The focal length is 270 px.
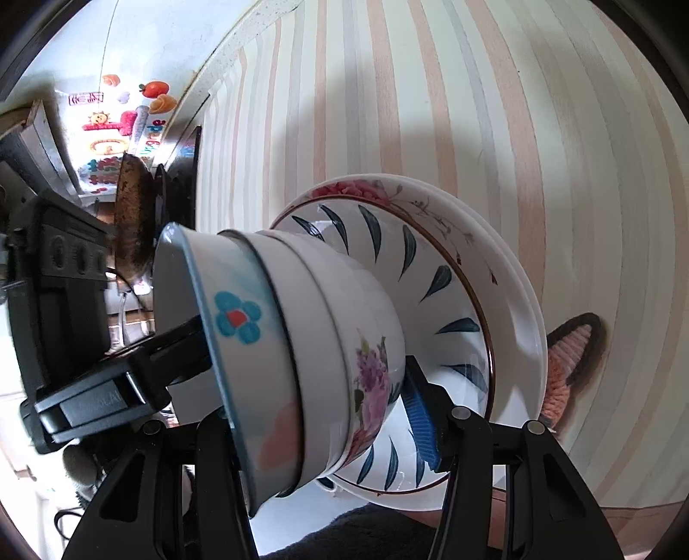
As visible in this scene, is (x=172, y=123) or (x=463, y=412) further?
(x=172, y=123)

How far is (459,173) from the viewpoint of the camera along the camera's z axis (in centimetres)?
10.3

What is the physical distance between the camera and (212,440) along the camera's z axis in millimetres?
64

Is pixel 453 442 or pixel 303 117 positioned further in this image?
pixel 303 117

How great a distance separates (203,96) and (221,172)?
0.215 m

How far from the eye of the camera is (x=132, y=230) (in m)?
0.314

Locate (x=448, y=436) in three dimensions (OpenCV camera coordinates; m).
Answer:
(0.034, 0.046, 0.071)

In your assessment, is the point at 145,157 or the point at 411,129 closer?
the point at 411,129

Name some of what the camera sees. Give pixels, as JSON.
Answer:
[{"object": "blue-leaf plate", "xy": [435, 297]}, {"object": "striped tablecloth", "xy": [560, 129]}, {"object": "rose-rimmed plate", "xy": [435, 202]}]

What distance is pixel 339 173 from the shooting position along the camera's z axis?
0.490 ft

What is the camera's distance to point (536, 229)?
84mm

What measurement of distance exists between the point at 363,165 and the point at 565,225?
108 millimetres

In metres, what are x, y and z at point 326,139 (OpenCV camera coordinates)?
(-0.012, -0.100, 0.153)

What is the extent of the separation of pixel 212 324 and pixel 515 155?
0.414 ft

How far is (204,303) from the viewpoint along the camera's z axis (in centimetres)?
6.2

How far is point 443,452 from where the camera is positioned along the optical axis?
6.5cm

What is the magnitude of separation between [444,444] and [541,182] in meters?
0.105

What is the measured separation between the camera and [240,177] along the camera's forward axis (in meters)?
0.238
